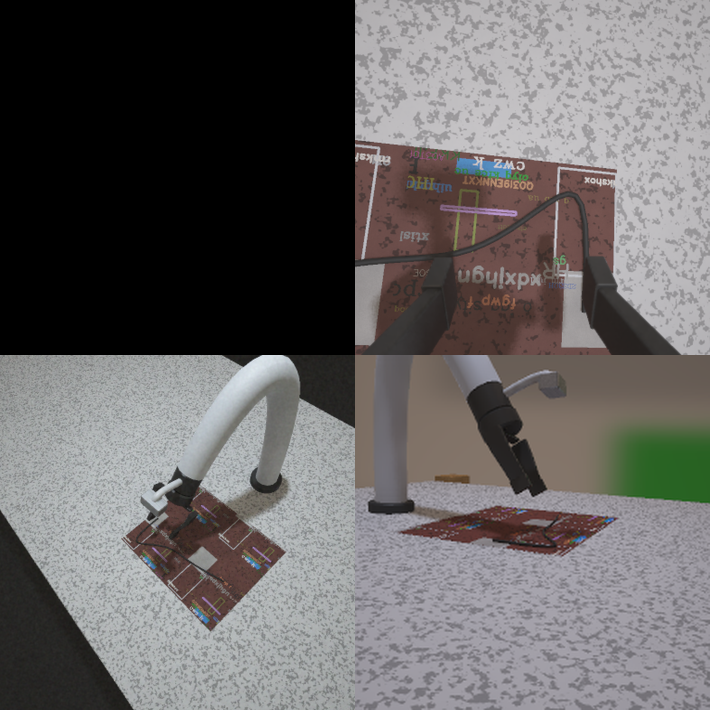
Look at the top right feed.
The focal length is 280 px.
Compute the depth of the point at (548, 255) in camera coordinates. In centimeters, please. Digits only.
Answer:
21
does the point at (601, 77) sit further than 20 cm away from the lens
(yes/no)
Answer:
Yes
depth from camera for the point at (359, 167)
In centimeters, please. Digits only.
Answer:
20
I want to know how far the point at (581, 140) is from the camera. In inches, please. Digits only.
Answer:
9
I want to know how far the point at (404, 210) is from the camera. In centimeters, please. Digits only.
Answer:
20
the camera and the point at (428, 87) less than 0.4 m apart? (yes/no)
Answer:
Yes
